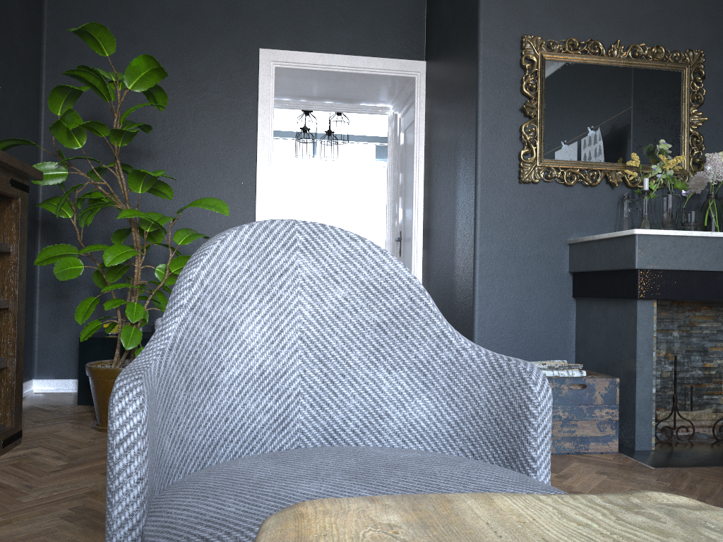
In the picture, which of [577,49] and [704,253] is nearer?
[704,253]

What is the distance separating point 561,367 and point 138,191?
2189mm

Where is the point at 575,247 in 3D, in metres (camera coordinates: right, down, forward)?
(1.10, -0.17, 3.23)

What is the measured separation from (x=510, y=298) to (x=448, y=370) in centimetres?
225

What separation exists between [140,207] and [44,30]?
127 cm

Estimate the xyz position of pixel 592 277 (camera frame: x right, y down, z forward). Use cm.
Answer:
(114, -2, 311)

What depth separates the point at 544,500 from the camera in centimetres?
41

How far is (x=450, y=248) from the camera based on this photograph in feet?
12.0

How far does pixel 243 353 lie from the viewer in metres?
1.05

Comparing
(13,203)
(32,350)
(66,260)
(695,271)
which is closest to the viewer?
(13,203)

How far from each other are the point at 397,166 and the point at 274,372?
4329mm

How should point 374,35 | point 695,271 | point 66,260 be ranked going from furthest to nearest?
1. point 374,35
2. point 66,260
3. point 695,271

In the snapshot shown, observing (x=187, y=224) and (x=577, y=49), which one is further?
(x=187, y=224)

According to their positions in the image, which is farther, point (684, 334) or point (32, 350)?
point (32, 350)

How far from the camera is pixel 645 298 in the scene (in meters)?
2.73

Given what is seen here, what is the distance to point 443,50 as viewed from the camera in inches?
154

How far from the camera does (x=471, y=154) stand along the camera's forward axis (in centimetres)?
330

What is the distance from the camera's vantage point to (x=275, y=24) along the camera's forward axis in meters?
4.21

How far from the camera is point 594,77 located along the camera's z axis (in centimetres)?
331

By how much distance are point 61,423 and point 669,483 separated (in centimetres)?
271

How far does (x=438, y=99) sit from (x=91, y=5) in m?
2.32

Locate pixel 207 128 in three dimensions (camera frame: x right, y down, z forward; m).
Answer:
(-1.02, -1.01, 4.14)

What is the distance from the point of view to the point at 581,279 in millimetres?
3208
